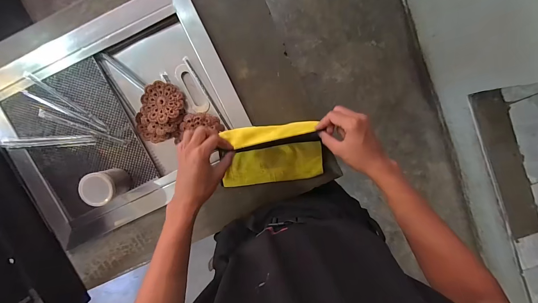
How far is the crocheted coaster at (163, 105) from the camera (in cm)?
57.5
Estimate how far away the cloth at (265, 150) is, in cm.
55.4
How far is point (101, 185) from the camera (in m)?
0.521
